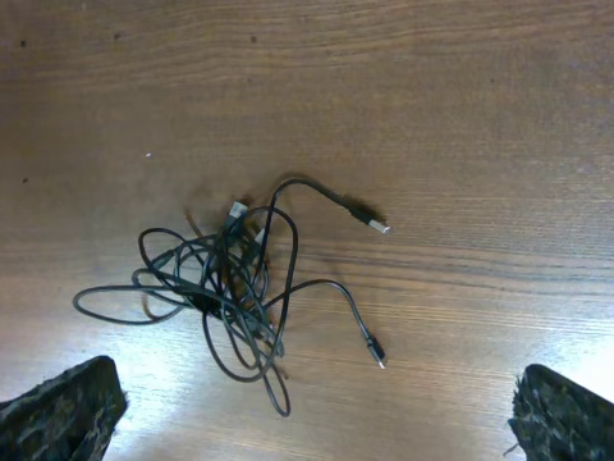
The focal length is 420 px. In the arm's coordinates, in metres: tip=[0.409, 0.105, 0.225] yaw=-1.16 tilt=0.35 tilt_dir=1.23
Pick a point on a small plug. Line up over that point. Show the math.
Small plug: pixel (375, 350)
Going straight down, the gripper lands at: (403, 219)
Gap right in the picture: about -0.017 m
Gap up in the picture: about -0.110 m
Picture right, in the arm's axes = (cos(yaw), sin(yaw)) = (cos(-1.16), sin(-1.16)) = (0.399, -0.917)
Picture up, in the arm's axes = (-sin(yaw), cos(yaw)) = (0.917, 0.399)
Move = gap right * picture right + gap up * picture up = -0.017 * (0.399, -0.917) + (-0.110) * (0.917, 0.399) = (-0.108, -0.028) m
New position = tip + move = (0.409, 0.105) + (-0.108, -0.028) = (0.301, 0.077) m
Length of the move = sqrt((-0.108)^2 + (-0.028)^2) = 0.112 m
Lined up already (within 0.02 m)? 0.112 >= 0.02, so no
